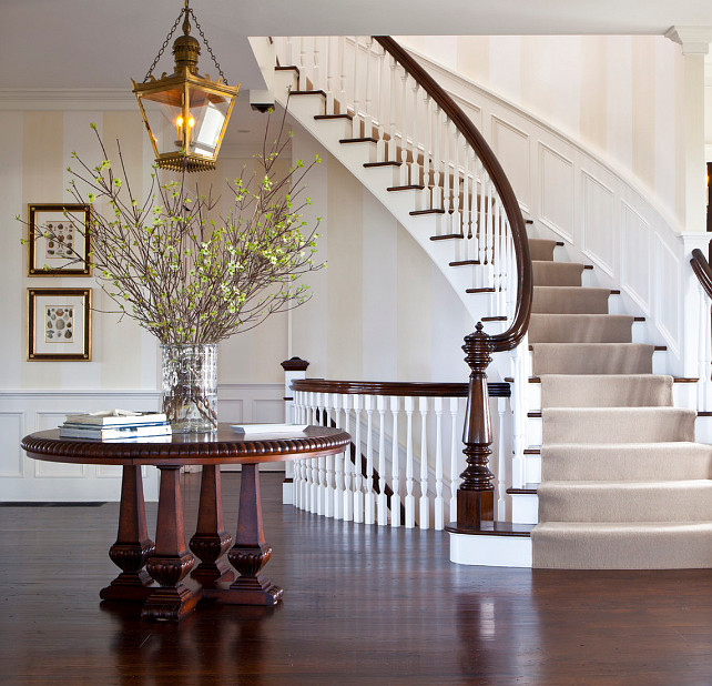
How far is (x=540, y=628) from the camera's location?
10.3 ft

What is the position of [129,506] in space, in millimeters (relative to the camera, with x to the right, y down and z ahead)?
(-951, 686, 3531)

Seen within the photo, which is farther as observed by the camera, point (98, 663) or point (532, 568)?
point (532, 568)

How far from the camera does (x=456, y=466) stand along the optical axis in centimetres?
505

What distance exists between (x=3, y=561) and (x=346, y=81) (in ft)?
14.7

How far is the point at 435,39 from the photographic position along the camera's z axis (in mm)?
7938

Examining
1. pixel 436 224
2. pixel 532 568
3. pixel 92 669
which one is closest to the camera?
pixel 92 669

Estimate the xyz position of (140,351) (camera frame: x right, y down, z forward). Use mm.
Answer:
(-1565, 60, 6113)

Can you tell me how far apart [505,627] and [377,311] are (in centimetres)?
422

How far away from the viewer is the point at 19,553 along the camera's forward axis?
437 cm

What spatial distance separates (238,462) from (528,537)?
1.75 m

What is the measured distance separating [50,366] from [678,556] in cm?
435

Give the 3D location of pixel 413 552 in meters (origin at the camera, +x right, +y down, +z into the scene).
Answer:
(0.30, 1.08, 4.37)

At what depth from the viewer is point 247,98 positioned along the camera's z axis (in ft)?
21.1

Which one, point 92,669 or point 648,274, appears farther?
point 648,274

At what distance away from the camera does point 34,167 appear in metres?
6.11

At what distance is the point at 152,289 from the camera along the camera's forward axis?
10.4ft

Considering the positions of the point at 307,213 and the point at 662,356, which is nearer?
the point at 662,356

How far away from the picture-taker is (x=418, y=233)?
624cm

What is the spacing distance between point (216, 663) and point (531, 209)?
205 inches

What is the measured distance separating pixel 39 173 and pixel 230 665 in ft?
14.7

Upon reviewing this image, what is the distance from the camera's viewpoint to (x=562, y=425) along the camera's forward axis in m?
4.80

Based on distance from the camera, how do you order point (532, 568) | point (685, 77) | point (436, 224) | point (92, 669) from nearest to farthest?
point (92, 669)
point (532, 568)
point (685, 77)
point (436, 224)
